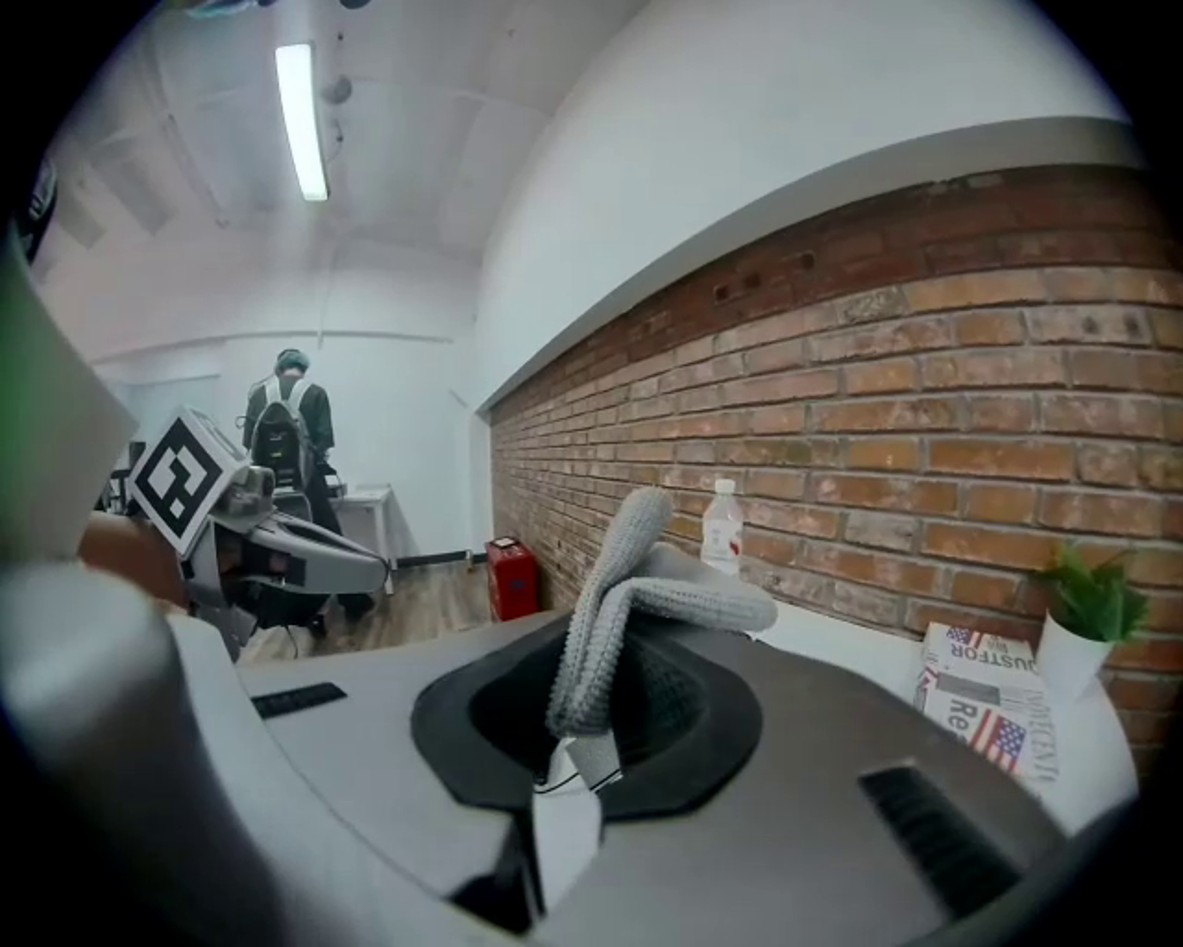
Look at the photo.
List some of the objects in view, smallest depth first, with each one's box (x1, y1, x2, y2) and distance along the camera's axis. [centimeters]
1. clear plastic bottle: [701, 479, 743, 575]; 41.7 cm
2. red box: [484, 538, 540, 621]; 127.6 cm
3. white desk: [331, 485, 397, 594]; 169.1 cm

